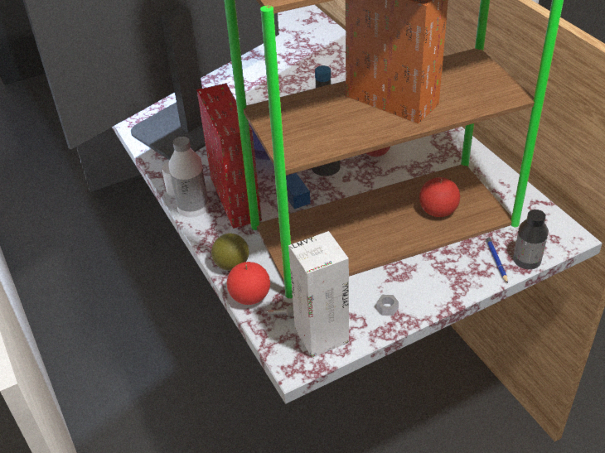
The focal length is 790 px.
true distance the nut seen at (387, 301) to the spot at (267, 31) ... 1.7 feet.
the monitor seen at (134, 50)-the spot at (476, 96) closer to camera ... The spot at (476, 96).
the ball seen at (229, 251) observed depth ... 4.5 feet.
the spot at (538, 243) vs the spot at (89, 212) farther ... The spot at (89, 212).
